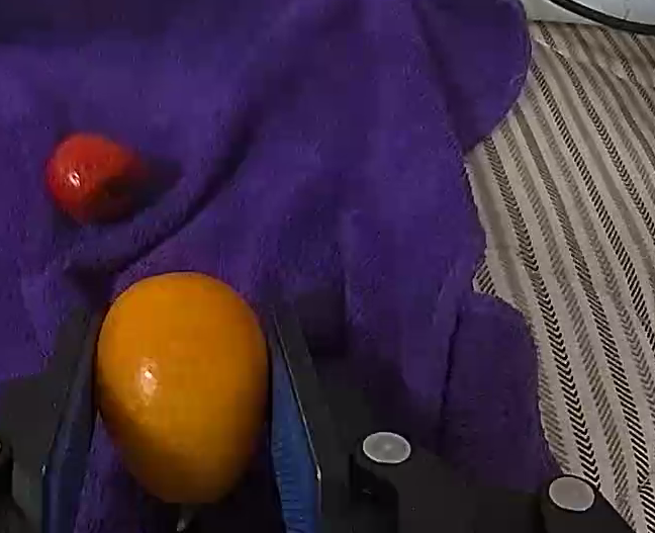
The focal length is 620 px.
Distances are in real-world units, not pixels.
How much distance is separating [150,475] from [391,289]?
0.063 m

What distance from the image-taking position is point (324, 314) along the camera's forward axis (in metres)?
0.144

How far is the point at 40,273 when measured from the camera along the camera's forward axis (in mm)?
142

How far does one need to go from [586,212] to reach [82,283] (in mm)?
146

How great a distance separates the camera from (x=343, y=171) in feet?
0.542

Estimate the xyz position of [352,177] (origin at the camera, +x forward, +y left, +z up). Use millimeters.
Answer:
(163, -7, 23)

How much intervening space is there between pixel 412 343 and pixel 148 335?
5.1 centimetres

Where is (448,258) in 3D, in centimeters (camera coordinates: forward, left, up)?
(12.4, -2.4, 0.1)

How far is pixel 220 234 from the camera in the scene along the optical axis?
0.511ft

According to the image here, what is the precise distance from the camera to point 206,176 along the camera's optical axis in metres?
0.163

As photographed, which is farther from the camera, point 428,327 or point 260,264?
point 260,264

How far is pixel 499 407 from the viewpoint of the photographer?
0.107 m

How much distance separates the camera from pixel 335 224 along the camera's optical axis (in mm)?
158

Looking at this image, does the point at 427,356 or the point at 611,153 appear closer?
the point at 427,356

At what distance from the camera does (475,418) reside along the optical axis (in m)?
0.108

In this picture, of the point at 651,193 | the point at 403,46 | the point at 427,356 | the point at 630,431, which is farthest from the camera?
the point at 651,193

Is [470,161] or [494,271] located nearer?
[494,271]

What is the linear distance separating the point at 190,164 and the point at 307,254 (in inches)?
1.66

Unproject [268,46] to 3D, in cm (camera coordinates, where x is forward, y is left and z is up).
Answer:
(17.9, 1.7, 6.6)

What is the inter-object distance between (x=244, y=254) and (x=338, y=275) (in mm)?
24

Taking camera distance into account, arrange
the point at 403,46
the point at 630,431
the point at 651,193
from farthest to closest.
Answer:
1. the point at 651,193
2. the point at 403,46
3. the point at 630,431

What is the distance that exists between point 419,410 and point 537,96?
141 mm

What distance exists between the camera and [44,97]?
17.8 centimetres
